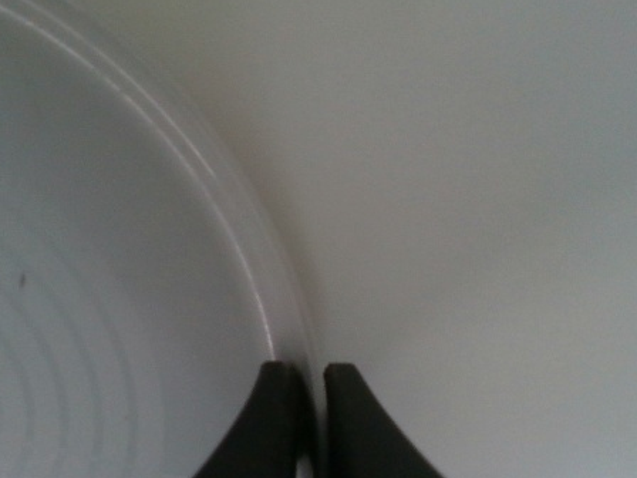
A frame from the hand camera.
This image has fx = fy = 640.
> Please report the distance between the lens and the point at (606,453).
13.6cm
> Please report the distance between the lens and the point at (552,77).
11.5cm
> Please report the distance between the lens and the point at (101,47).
11.2cm
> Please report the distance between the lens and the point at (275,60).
11.1cm
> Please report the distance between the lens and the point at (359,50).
11.3cm
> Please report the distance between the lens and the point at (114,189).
11.8cm
